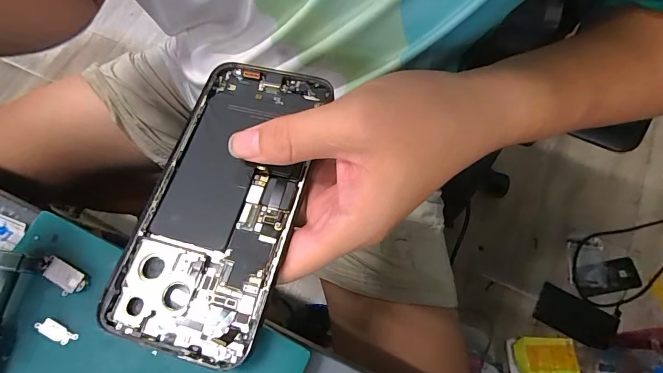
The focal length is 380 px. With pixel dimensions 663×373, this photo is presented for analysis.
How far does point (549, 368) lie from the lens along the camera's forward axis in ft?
2.440

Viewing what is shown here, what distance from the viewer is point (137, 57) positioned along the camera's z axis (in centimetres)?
52.9

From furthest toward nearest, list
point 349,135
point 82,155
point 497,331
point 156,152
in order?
point 497,331 > point 82,155 > point 156,152 > point 349,135

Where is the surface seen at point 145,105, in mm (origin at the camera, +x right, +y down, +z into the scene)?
(-254, -111, 517)

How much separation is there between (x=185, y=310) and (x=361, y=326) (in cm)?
25.3

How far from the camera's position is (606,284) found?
881 millimetres

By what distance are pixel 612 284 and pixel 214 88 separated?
3.299ft

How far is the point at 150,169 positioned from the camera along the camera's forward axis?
0.689 meters

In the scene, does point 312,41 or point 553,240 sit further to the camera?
point 553,240

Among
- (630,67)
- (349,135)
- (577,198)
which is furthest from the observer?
(577,198)

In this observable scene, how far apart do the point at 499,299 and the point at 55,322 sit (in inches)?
35.24

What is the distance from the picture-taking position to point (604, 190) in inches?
37.95

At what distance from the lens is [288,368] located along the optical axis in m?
0.180

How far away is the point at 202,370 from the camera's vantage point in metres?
0.180

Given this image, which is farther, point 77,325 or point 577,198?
point 577,198

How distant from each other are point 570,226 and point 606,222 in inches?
3.37

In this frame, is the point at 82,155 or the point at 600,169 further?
the point at 600,169

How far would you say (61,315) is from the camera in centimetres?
18.9

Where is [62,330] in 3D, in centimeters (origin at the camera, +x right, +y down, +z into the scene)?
(-13.1, 7.0, 18.6)

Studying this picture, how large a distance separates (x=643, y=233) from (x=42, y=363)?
1.139 meters

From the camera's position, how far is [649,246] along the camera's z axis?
90.7 cm

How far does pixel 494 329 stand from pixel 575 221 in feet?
1.099

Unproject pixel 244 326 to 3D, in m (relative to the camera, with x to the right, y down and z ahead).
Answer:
(-0.040, 0.064, 0.176)
